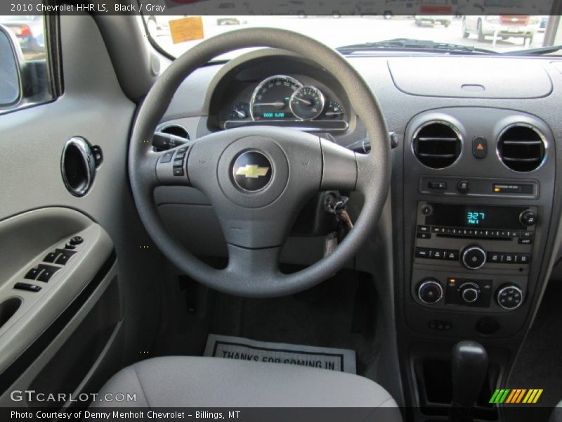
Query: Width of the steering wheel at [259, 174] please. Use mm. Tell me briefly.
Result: I'd estimate 385 millimeters.
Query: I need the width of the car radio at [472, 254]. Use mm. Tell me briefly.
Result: Approximately 199 millimeters.
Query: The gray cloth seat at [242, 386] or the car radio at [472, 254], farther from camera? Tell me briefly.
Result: That's the car radio.
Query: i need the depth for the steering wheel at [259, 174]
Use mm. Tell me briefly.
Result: That's 1117 millimeters.
